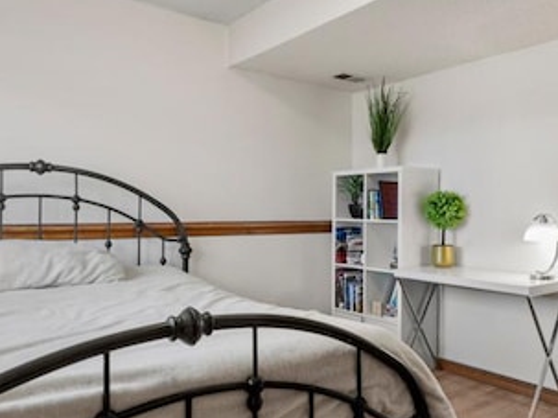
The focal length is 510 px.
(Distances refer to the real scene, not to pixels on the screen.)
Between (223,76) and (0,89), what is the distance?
4.11ft

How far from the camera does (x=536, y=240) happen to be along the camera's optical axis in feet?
8.27

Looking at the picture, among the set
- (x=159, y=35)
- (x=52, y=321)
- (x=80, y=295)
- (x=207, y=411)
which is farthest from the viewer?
(x=159, y=35)

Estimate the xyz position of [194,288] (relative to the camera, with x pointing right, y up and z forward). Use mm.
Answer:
(-366, -365, 2462)

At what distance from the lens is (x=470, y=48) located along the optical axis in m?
2.94

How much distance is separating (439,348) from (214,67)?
8.05ft

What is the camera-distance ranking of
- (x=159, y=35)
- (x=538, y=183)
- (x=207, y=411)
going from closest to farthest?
(x=207, y=411)
(x=538, y=183)
(x=159, y=35)

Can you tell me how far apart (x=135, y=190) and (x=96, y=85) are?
0.63 meters

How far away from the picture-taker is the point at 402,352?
4.84 feet

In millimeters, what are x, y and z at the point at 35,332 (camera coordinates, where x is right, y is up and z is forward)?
(-702, -369, 1679)

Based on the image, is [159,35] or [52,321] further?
[159,35]

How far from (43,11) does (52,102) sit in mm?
477

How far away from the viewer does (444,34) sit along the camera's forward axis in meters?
2.71

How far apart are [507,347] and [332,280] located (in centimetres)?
143

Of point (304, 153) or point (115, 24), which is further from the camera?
point (304, 153)

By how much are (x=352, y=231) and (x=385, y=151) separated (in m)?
0.65

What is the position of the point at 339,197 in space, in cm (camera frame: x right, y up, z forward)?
(49, 8, 388)

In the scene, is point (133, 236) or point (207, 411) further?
point (133, 236)

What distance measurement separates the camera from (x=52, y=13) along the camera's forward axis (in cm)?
304

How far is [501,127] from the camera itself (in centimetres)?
303

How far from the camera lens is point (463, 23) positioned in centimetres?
253

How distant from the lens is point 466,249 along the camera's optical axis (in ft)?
10.7

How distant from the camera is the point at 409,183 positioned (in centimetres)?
332
